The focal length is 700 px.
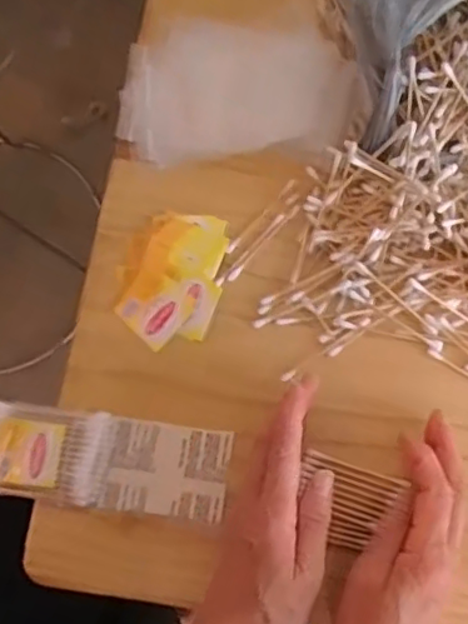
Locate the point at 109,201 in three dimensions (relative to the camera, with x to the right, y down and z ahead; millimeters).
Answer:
(-84, -76, 509)

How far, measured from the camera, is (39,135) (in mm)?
1096

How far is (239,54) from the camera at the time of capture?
19.40 inches

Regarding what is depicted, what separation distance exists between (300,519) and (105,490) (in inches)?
5.54

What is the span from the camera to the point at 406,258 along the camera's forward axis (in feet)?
1.516

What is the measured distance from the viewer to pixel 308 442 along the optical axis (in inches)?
18.01

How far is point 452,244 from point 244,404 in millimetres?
177

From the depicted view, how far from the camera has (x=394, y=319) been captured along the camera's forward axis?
45.9 centimetres

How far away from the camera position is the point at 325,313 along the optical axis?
0.467m

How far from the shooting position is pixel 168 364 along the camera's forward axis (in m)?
0.489

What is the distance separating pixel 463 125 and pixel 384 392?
0.183 metres

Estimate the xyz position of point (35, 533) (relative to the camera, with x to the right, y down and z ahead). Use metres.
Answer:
(-0.125, 0.143, 0.473)

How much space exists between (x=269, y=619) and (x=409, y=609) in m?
0.076

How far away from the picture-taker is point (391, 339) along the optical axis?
0.460 m

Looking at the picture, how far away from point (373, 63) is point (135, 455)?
0.977 feet

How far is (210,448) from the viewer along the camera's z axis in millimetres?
469

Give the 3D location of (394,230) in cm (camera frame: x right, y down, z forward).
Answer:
(10.6, -5.3, 45.2)
